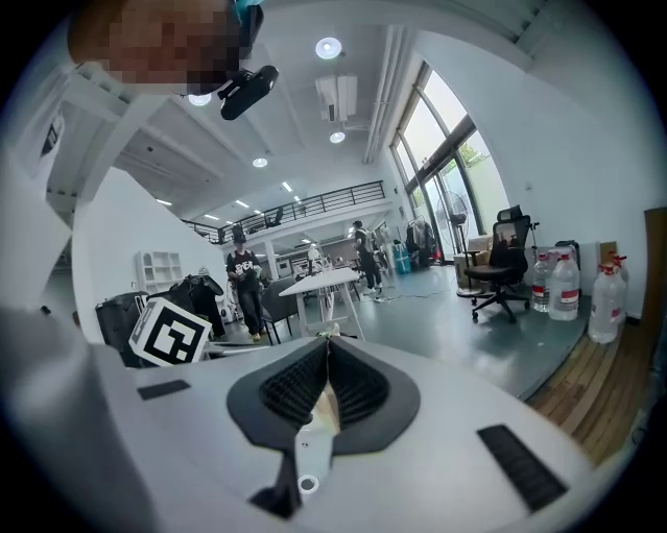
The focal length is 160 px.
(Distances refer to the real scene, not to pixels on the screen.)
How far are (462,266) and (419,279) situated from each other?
3.966ft

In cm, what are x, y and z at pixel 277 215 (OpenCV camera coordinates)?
(-236.6, -214.0, 619.1)

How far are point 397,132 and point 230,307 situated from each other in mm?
6991

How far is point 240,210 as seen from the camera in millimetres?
6825

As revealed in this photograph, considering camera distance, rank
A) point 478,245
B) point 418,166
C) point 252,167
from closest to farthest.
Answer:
point 478,245
point 418,166
point 252,167

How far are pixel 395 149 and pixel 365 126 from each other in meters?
1.237

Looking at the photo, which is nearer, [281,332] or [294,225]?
[281,332]

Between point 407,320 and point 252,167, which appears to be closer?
point 407,320

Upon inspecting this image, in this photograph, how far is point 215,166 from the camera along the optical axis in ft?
15.722

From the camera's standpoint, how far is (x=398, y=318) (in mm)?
1804

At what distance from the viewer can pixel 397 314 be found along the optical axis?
1.918m

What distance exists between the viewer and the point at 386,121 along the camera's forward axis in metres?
3.486

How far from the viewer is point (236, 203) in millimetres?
6477

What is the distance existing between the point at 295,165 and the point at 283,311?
6014 mm

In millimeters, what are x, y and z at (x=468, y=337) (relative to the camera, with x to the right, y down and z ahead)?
(1129, 605, 1024)

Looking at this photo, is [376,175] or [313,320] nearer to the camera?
[313,320]

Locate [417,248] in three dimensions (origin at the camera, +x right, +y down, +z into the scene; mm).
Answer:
(2327, -486, 4063)

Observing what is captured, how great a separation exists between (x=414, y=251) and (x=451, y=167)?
2.357 metres

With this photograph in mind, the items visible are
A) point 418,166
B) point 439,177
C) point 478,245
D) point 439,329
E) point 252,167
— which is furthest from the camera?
point 252,167

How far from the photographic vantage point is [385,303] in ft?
7.966

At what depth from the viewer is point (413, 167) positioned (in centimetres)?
365.5

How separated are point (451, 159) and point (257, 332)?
15.800 ft

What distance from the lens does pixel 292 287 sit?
1322 millimetres
